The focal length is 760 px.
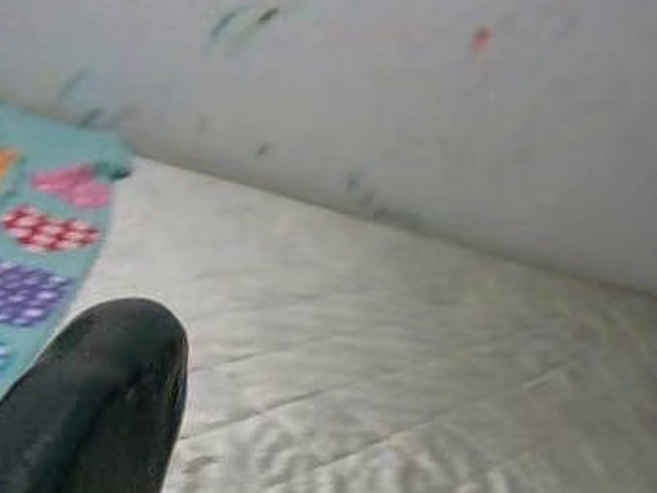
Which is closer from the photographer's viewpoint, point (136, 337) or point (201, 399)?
point (136, 337)

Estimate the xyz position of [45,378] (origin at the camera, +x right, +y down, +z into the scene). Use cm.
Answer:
(-2.8, 1.3, 7.6)

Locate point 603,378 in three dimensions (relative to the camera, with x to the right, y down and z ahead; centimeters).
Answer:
(42.6, 20.4, 113.2)

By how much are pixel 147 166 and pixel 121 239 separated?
1.062ft

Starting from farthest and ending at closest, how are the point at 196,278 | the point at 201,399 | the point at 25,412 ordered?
the point at 196,278, the point at 201,399, the point at 25,412

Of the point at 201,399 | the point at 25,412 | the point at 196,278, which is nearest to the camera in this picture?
the point at 25,412

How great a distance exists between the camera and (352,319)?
3.511 feet

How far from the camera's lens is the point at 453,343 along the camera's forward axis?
1087mm

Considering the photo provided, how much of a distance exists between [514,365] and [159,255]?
53.1 cm

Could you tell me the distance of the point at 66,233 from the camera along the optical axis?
1.046 metres

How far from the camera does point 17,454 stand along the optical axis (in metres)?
0.065

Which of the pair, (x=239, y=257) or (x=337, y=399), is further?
(x=239, y=257)

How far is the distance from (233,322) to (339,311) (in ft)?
0.586

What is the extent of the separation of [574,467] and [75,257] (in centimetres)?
67.7

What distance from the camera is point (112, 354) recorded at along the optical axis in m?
0.081

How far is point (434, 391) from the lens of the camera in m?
0.943

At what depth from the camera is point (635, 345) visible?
4.270 ft

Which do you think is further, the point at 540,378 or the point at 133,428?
the point at 540,378

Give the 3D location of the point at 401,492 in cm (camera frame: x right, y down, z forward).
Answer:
(7.3, 24.5, 73.8)

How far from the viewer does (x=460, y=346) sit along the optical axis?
3.573 ft

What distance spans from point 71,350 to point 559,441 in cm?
92.5

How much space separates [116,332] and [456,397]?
35.31 inches

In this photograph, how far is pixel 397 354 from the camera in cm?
100.5
